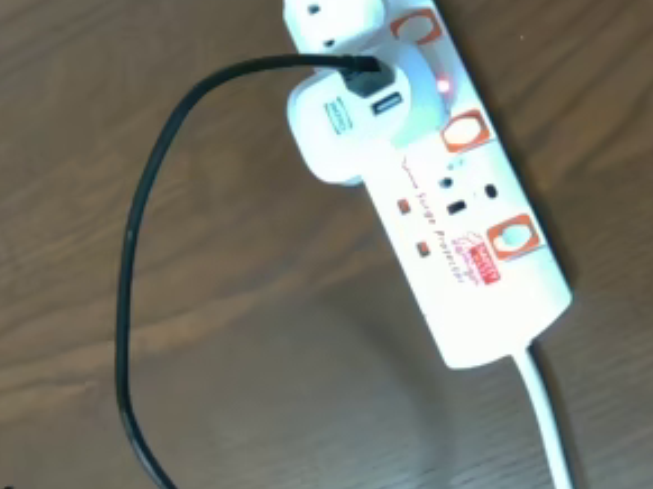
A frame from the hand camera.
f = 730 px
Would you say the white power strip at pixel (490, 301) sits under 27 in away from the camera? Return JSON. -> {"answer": true}
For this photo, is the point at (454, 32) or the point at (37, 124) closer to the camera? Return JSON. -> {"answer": "point at (454, 32)"}
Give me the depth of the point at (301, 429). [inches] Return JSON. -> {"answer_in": 15.4}
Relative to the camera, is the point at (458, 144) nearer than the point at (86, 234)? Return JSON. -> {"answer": true}
